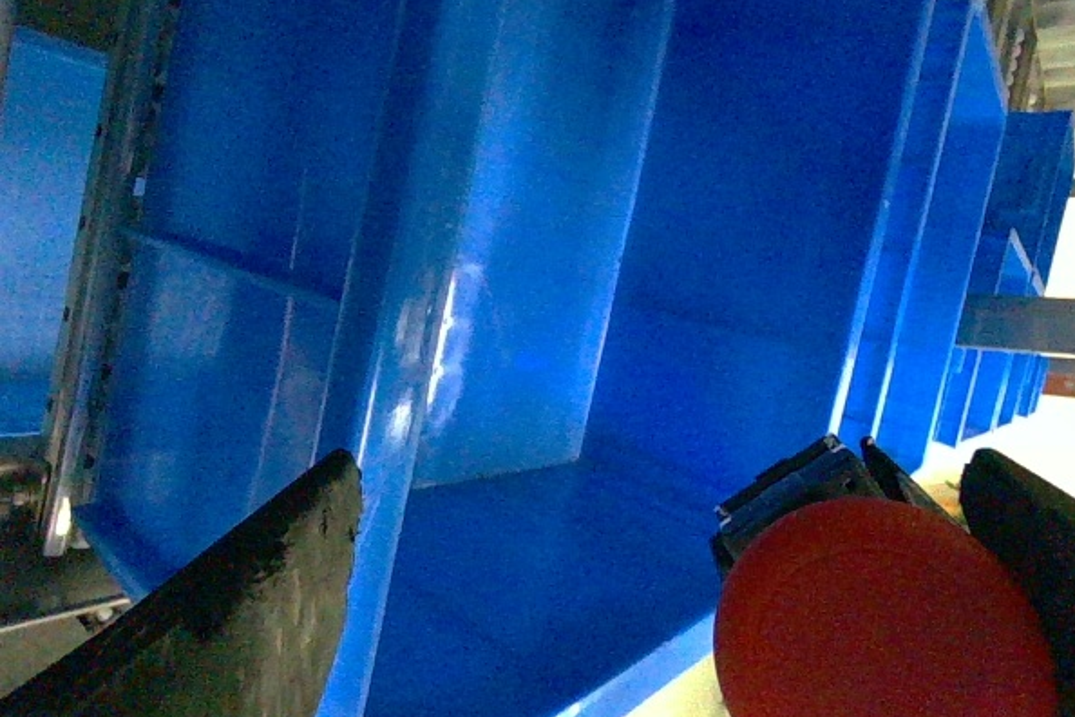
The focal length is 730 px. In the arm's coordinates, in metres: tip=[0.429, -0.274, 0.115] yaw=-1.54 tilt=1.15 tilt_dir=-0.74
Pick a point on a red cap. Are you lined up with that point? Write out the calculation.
Red cap: at (871, 618)
Where the gripper would land, going straight down: (388, 456)
Gap right in the picture ≈ -0.009 m, ignoring height (the point only appears right of the landing spot because of the viewpoint)
Gap up in the picture ≈ -0.015 m
Picture right, in the arm's axes = (cos(yaw), sin(yaw)) = (cos(-1.54), sin(-1.54)) = (0.031, -1.000)
Picture up, in the arm's axes = (-sin(yaw), cos(yaw)) = (1.000, 0.031)
Move = gap right × picture right + gap up × picture up = -0.009 × (0.031, -1.000) + (-0.015) × (1.000, 0.031) = (-0.015, 0.009) m
Target = tip + move = (0.429, -0.274) + (-0.015, 0.009) = (0.414, -0.265) m
Distance to move = √((-0.015)² + 0.009²) = 0.017 m
Lined up (within 0.02 m)? 0.017 < 0.02, so yes
